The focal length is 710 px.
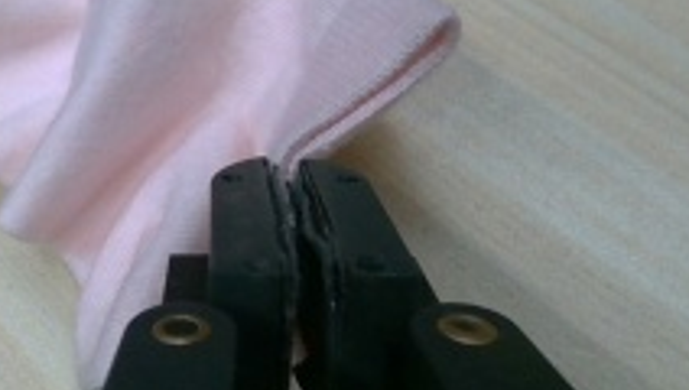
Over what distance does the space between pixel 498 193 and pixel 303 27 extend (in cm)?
4.8

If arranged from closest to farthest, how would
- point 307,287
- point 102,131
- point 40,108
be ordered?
point 307,287 → point 102,131 → point 40,108

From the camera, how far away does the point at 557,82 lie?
140 mm

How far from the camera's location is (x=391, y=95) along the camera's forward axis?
0.334ft

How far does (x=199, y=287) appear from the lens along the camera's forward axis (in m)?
0.084

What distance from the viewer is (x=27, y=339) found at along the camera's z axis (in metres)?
0.130

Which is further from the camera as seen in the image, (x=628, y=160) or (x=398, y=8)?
(x=628, y=160)

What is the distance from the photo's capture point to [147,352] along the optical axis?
0.213 feet

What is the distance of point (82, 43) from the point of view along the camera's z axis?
11.5 cm

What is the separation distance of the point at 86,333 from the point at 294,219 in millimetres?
42

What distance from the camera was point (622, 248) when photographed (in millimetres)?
128

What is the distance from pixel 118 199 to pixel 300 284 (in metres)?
0.044

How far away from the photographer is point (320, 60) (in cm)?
10.6

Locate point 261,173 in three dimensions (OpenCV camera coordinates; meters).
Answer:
(-0.012, -0.003, 0.097)

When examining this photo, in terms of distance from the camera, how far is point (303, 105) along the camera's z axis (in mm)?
106

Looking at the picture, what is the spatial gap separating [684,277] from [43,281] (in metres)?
0.114

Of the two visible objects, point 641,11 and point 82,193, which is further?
point 641,11

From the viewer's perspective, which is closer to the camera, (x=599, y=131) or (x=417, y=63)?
(x=417, y=63)

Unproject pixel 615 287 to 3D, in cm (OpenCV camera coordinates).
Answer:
(4.4, 1.5, 12.6)

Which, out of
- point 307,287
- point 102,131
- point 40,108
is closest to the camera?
point 307,287

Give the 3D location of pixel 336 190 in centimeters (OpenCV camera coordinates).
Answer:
(-0.1, -0.1, 9.2)

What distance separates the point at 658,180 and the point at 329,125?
0.063 meters

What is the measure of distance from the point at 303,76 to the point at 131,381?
0.196 ft
